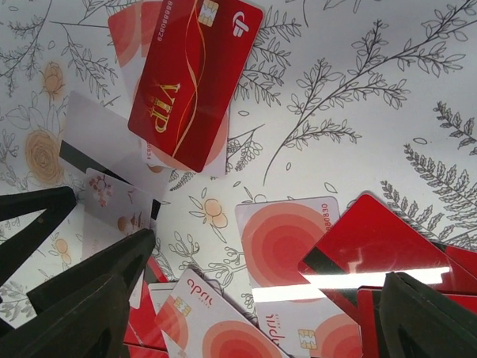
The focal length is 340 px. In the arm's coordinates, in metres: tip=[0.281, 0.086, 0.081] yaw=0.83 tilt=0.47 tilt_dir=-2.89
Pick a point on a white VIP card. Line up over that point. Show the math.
White VIP card: at (198, 320)
Where the gripper would land: (320, 214)
Error right in the image ~ -0.071 m
Error up in the image ~ -0.074 m
Image right, in the arm's axes = (cos(yaw), sin(yaw)) = (cos(0.83), sin(0.83)) = (0.675, 0.738)
Image up, in the arm's axes = (-sin(yaw), cos(yaw)) = (-0.738, 0.675)
Move = error right * image right + error up * image up = -0.071 * (0.675, 0.738) + (-0.074) * (-0.738, 0.675) = (0.007, -0.102) m
Goal = tip + move = (0.281, 0.086) + (0.007, -0.102) = (0.288, -0.016) m
Distance to move = sqrt(0.007**2 + (-0.102)**2) = 0.102 m
Lined up to begin with (within 0.02 m)? 0.102 >= 0.02, so no
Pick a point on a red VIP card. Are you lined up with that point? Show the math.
Red VIP card: at (208, 24)
Where the gripper would land: (320, 214)
Error right in the image ~ -0.054 m
Error up in the image ~ 0.090 m
Image right, in the arm's axes = (cos(yaw), sin(yaw)) = (cos(0.83), sin(0.83)) = (0.675, 0.738)
Image up, in the arm's axes = (-sin(yaw), cos(yaw)) = (-0.738, 0.675)
Move = error right * image right + error up * image up = -0.054 * (0.675, 0.738) + 0.090 * (-0.738, 0.675) = (-0.103, 0.021) m
Goal = tip + move = (0.281, 0.086) + (-0.103, 0.021) = (0.178, 0.107) m
Distance to move = sqrt((-0.103)**2 + 0.021**2) = 0.105 m
Lined up (within 0.02 m)? 0.105 >= 0.02, so no
